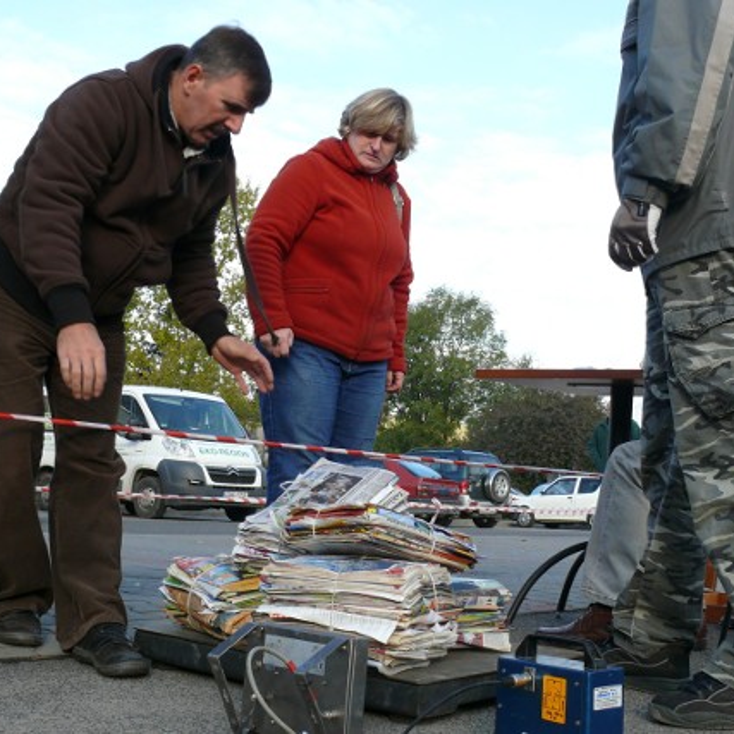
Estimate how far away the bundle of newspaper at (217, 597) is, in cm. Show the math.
Endpoints: (161, 595), (263, 595)
Actual size ≈ 30.3 cm
Apparent size = 263 - 161 = 102 px
Focal length ≈ 1170 px
Distance from the camera = focal length · actual size / apparent size = 1170 · 30.3 / 102 = 347.6 cm
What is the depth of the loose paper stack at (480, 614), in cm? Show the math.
Endpoints: (480, 577), (480, 649)
Actual size ≈ 21.0 cm
Apparent size = 649 - 577 = 72 px
Distance from the camera = focal length · actual size / apparent size = 1170 · 21.0 / 72 = 341.2 cm
